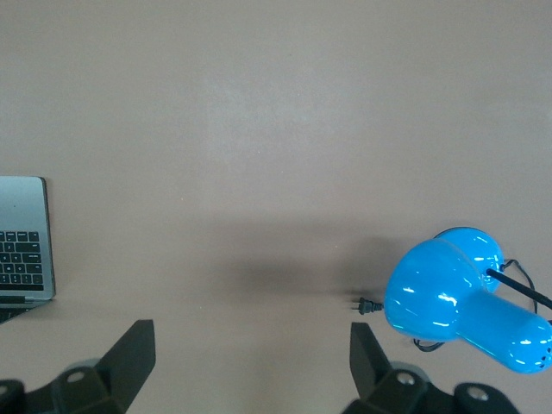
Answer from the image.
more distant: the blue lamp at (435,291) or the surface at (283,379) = surface at (283,379)
